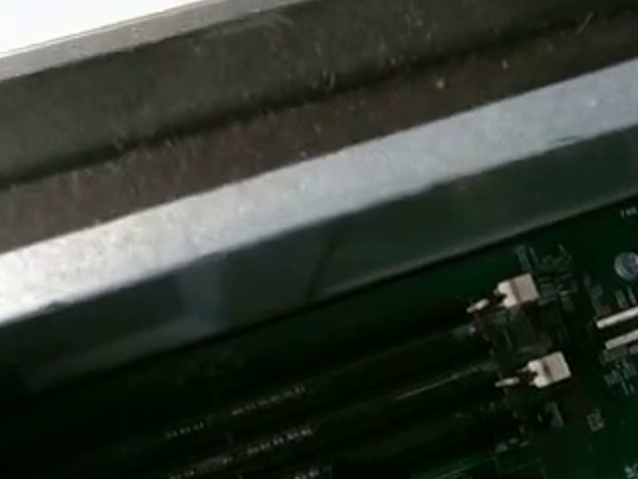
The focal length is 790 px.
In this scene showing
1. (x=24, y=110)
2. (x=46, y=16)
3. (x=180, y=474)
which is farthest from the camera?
(x=46, y=16)

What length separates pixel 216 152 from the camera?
63mm

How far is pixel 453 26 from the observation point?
0.065 meters

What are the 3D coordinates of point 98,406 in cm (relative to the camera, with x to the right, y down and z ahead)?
(-5.5, 4.1, 20.0)

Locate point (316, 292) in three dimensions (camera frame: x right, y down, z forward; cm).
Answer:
(-0.1, 1.2, 19.0)

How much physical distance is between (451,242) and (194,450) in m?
0.082

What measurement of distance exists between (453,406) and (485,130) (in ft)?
0.495

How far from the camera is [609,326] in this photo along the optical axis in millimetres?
218

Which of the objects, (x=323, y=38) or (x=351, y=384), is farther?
(x=351, y=384)

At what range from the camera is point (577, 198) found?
19.5 cm

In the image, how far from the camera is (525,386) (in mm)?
204

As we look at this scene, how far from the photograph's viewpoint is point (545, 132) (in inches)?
2.61

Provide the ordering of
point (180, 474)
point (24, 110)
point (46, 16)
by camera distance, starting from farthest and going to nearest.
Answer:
point (46, 16), point (180, 474), point (24, 110)

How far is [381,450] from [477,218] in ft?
0.220

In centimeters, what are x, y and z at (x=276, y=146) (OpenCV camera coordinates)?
(-0.3, -0.8, 6.4)

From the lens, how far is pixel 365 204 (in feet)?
0.209

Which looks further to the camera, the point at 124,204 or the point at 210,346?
the point at 210,346

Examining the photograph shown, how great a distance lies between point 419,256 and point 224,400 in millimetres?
61

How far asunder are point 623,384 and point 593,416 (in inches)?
0.49

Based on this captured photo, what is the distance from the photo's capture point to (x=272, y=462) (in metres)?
0.200

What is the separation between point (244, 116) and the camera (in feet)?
0.208

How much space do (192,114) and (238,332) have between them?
14.8cm

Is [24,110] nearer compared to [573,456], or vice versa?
[24,110]
